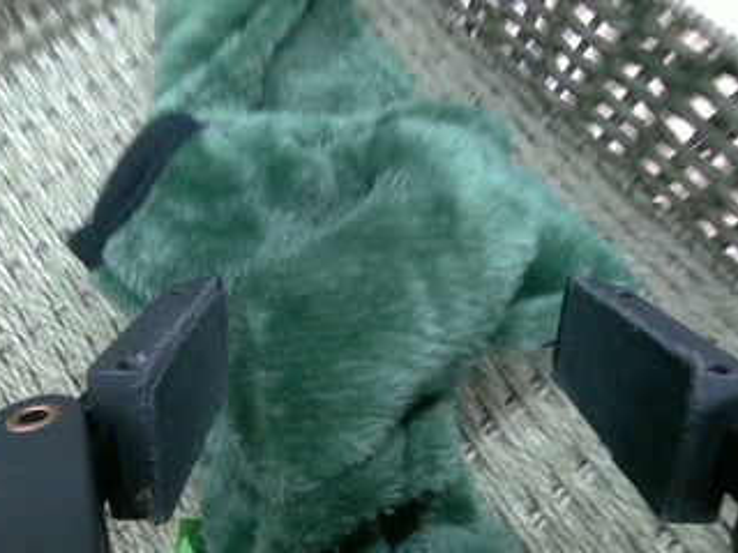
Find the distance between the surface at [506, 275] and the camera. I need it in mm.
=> 128
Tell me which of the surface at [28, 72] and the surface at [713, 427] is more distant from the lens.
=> surface at [28, 72]
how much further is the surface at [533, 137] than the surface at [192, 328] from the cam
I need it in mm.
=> 109
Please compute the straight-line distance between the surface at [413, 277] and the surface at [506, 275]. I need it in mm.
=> 23
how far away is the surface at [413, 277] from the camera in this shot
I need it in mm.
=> 131
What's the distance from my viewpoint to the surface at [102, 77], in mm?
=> 202
